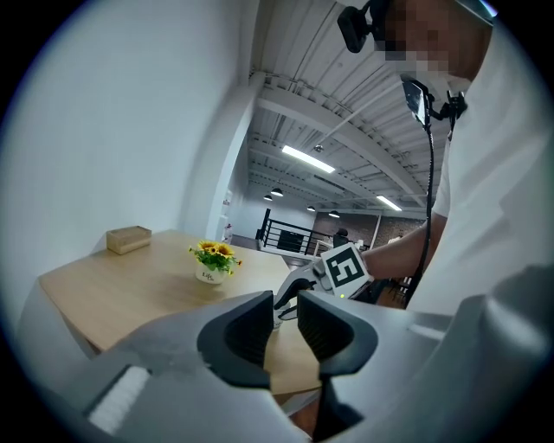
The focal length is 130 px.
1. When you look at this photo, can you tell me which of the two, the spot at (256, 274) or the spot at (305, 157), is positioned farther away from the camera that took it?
spot at (305, 157)
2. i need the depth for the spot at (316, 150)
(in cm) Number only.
196
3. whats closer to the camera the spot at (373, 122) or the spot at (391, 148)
spot at (373, 122)
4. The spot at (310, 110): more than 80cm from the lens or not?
Yes
